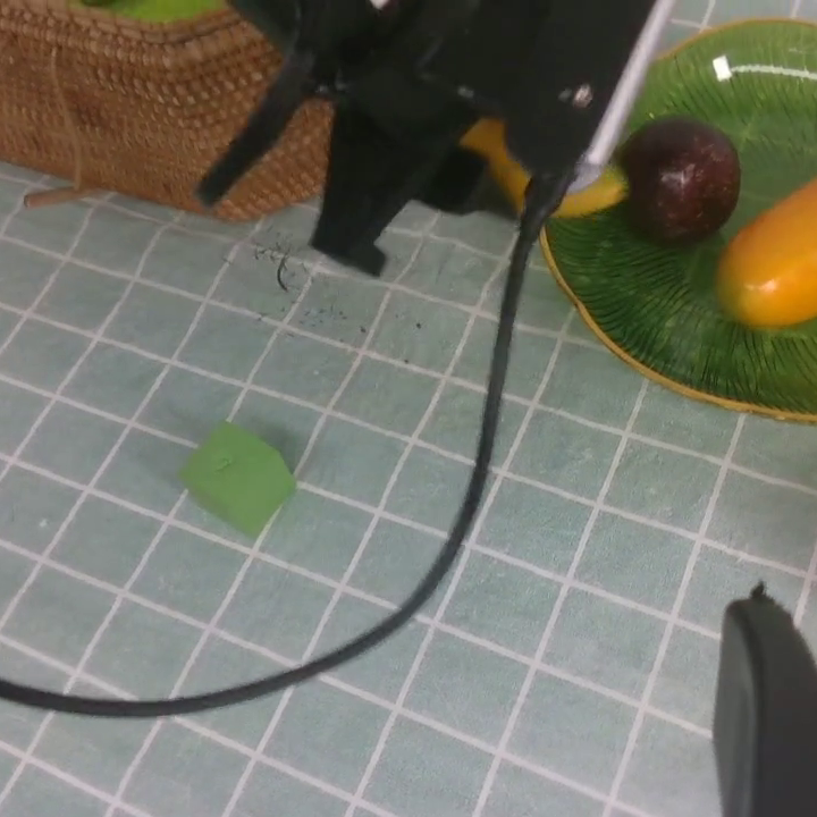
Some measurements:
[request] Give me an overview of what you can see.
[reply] A pale green surface with a white grid pattern fills most of the view, with a small green block lying on it. A woven basket is at the top left, and a green plate holding a dark round fruit and a yellow-orange fruit is at the top right. Black robotic hardware with a dark cable reaches in from the top, and another dark object shows at the lower right edge.
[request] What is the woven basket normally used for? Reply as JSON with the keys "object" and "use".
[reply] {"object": "woven basket", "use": "holding or carrying items"}
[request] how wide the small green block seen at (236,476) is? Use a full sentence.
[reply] A gripper closing on the small green block seen at (236,476) needs an opening of about 4.9 cm.
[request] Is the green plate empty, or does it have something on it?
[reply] The green plate has fruit on it.
